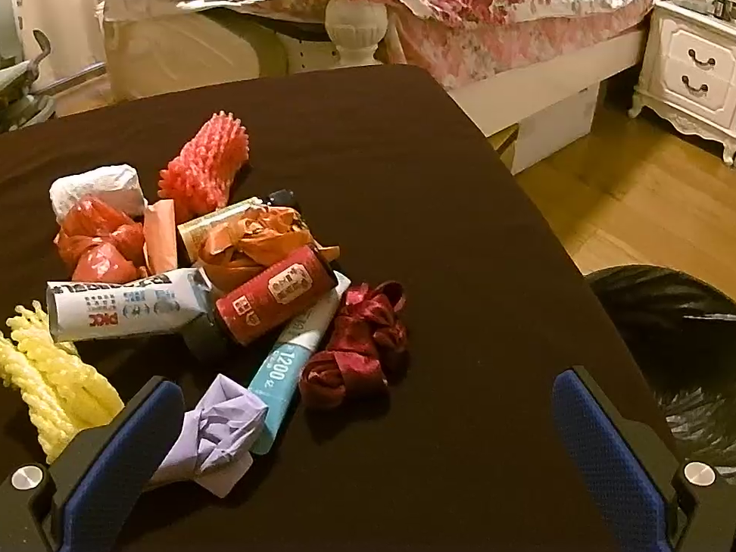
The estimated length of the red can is 1.9 inches.
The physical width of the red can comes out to 0.9 inches.
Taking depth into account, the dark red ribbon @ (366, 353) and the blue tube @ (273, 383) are 1.5 inches apart.
